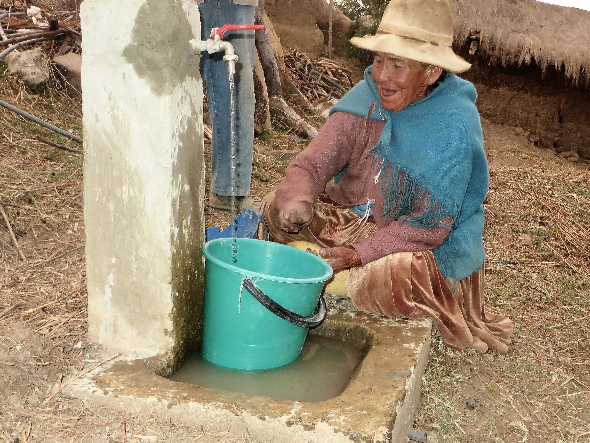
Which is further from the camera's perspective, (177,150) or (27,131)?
(27,131)

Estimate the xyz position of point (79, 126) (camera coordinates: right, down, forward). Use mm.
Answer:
(-1699, -747, 4740)

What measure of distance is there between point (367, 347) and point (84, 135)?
1329 mm

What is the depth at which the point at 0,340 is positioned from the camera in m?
2.03

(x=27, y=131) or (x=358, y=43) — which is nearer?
(x=358, y=43)

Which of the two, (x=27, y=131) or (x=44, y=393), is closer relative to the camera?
(x=44, y=393)

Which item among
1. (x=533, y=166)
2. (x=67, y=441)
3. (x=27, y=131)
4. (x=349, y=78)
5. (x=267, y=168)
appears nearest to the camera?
(x=67, y=441)

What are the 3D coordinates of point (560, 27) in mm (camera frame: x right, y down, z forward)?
(3745, -2729, 8563)

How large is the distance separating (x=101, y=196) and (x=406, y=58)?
127cm

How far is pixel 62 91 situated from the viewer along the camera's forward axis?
16.5ft

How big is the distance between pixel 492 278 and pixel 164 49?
2691mm

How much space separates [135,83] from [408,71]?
44.5 inches

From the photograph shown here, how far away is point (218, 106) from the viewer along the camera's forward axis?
138 inches

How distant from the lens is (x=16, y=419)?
1792 millimetres

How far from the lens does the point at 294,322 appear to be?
6.63ft

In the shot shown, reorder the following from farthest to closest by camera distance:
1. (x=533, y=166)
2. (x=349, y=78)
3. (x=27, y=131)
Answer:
1. (x=349, y=78)
2. (x=533, y=166)
3. (x=27, y=131)

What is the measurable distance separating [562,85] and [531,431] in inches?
320

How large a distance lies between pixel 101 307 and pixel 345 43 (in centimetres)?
796

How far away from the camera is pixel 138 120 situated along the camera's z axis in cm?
183

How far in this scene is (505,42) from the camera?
838cm

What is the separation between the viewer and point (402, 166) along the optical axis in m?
2.49

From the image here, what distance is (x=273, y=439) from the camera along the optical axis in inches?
68.5

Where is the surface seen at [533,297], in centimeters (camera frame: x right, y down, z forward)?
(141, 45, 359)
